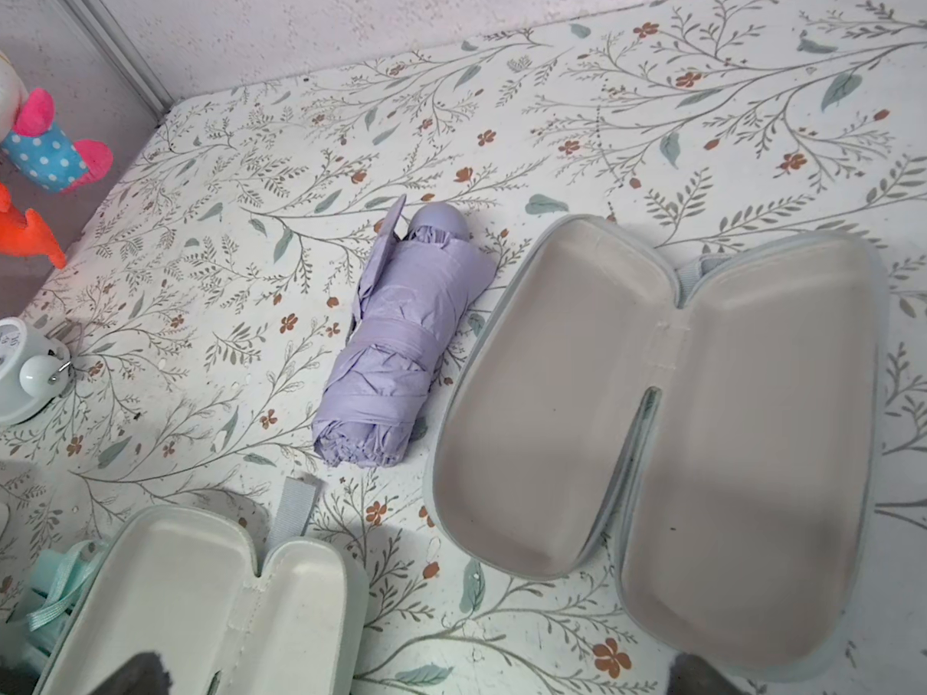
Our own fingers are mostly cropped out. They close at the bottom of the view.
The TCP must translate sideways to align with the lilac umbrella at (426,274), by 0.003 m right.
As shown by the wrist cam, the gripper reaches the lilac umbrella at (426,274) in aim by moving up.
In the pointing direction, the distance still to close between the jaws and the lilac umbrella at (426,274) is 0.243 m.
